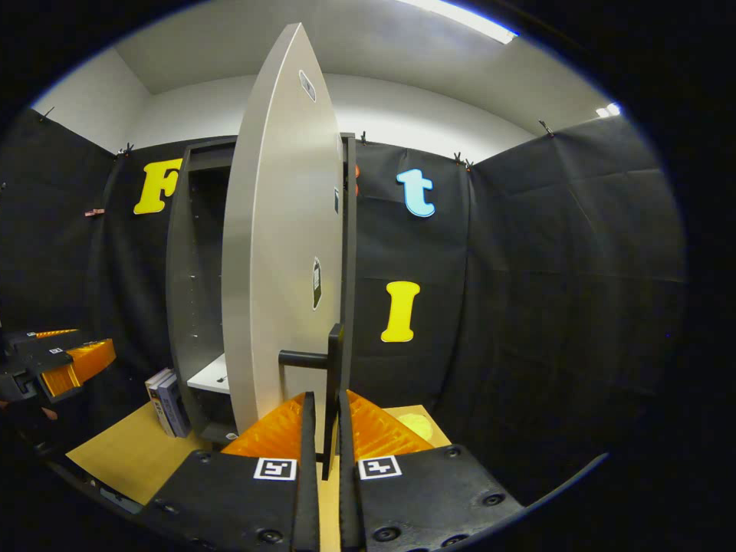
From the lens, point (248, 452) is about 6.3 cm away.
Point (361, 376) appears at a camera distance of 96.7 cm.
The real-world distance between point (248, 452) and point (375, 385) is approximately 103.3 cm.
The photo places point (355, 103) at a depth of 98.9 cm.
